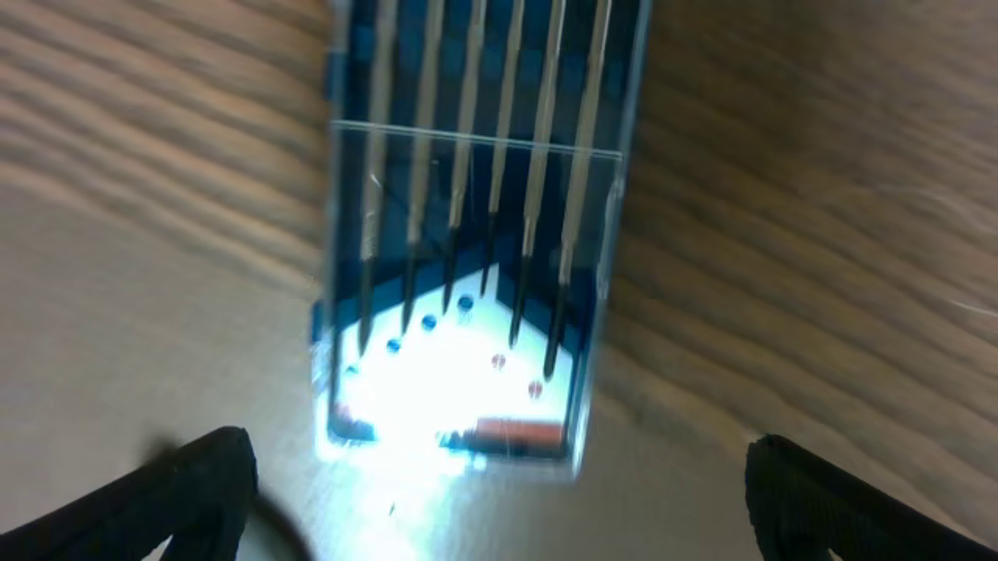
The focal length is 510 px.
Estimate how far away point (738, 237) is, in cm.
13.9
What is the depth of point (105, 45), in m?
0.13
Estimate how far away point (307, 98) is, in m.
0.13
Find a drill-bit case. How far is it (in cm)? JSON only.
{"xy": [470, 248], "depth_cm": 13.2}
